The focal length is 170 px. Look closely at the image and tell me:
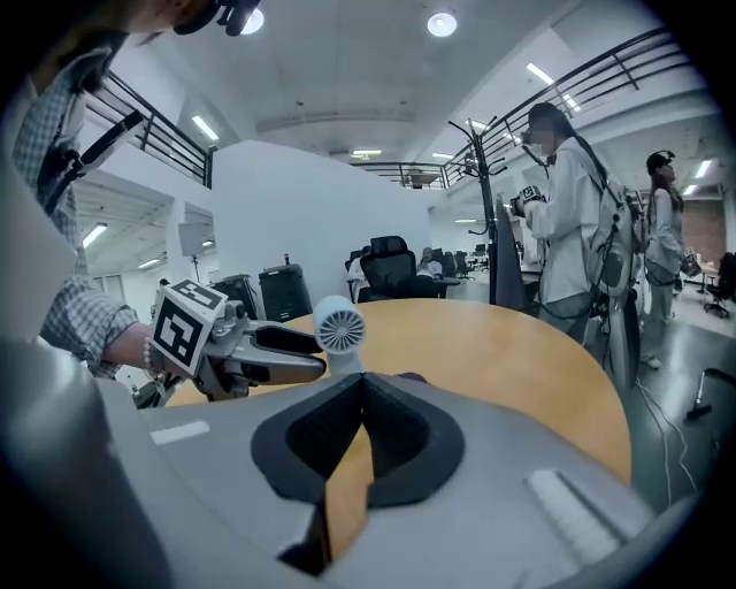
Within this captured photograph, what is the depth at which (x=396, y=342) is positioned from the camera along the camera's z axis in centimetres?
42.8

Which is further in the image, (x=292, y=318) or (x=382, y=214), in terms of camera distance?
(x=382, y=214)

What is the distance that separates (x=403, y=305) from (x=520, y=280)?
520 mm

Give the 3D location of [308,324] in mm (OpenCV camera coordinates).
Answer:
(-233, 136, 652)

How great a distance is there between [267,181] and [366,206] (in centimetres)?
158.6

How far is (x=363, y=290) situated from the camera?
220.7 centimetres

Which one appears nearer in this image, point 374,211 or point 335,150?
point 374,211

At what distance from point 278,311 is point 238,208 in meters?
1.757

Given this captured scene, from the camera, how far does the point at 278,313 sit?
1922 millimetres

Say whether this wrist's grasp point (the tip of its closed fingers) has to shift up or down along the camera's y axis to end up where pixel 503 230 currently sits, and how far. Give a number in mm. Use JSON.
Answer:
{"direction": "up", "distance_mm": 308}

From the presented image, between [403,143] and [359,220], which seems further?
[403,143]

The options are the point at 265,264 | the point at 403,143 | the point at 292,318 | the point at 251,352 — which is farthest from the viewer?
the point at 403,143

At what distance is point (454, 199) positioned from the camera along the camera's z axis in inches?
148.66

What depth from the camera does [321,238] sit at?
95.45 inches

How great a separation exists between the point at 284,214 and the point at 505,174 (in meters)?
3.836

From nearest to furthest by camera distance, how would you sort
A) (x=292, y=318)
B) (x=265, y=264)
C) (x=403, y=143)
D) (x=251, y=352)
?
(x=251, y=352) < (x=292, y=318) < (x=265, y=264) < (x=403, y=143)

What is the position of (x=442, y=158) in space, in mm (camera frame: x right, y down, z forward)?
(2706, -4837, 5121)

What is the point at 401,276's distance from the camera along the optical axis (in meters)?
1.405

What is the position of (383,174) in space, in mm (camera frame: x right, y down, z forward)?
(384, -2884, 3808)

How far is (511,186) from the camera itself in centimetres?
276.7

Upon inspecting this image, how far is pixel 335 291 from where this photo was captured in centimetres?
253.7

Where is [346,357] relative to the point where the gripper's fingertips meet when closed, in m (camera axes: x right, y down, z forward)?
(-0.017, 0.023, 0.082)

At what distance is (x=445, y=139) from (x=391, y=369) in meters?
6.815

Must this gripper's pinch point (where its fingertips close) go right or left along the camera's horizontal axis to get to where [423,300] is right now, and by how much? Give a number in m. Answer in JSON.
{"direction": "right", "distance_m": 0.252}

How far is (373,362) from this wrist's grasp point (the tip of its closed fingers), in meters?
0.269

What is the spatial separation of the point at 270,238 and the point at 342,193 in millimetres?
1256

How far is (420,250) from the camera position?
9.073ft
